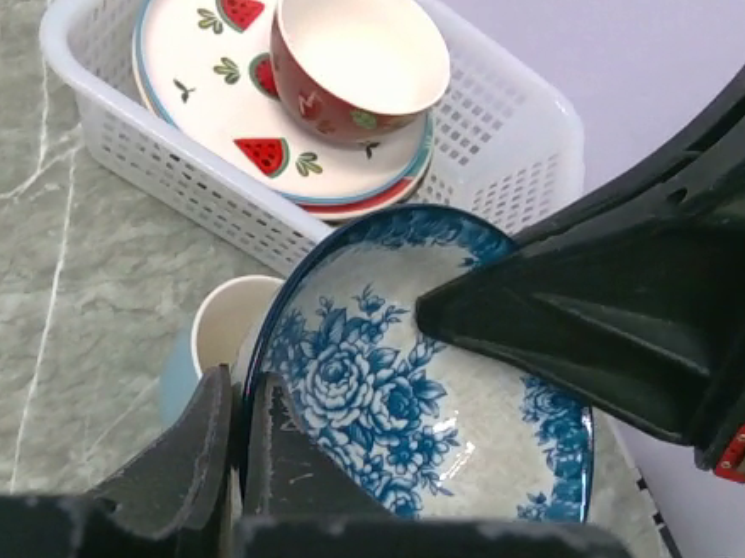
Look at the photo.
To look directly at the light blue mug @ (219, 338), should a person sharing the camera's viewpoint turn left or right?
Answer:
Left
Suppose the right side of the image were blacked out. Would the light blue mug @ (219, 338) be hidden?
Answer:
No
